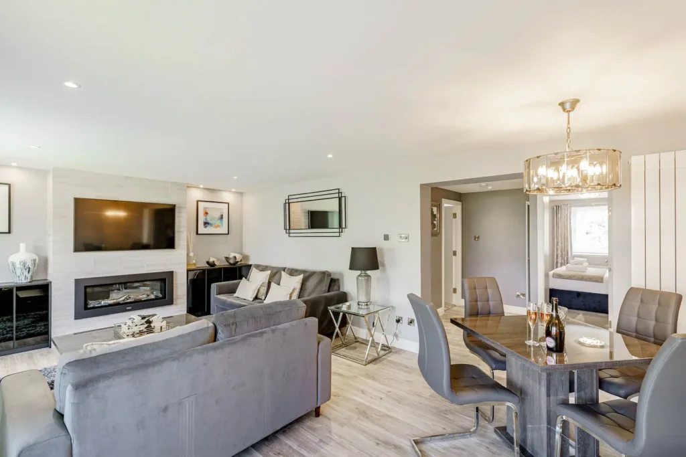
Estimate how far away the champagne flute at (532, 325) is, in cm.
218.8
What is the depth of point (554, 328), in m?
1.995
